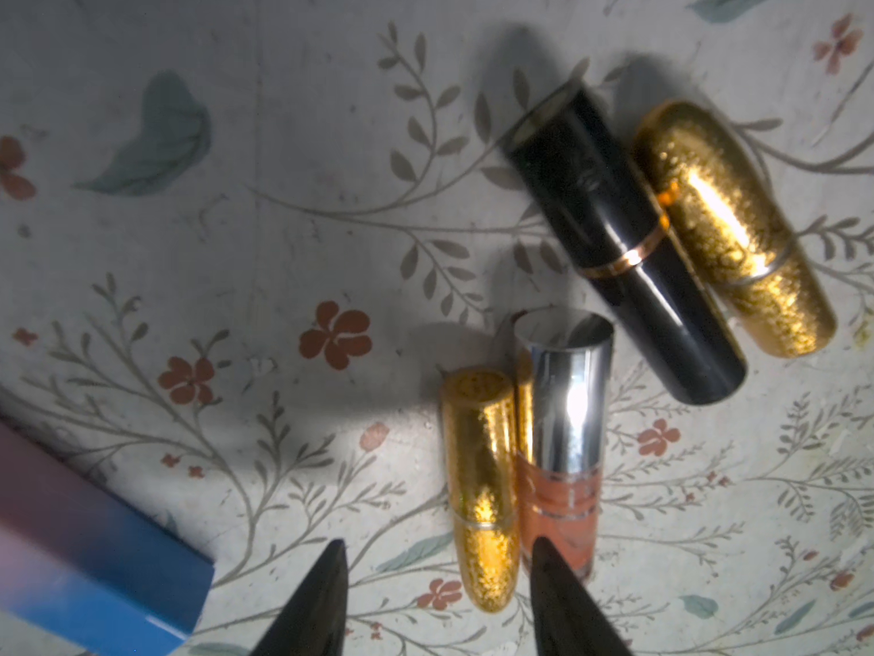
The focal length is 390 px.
You point straight at the bigger gold lipstick at pixel (732,227) after moving 6.2 cm right and 7.1 cm up.
From the fingertips, the distance to the black lipstick at pixel (625,250) comes to 7.9 cm.
The remaining forward travel before the fingers are even with the bigger gold lipstick at pixel (732,227) is 2.0 cm.
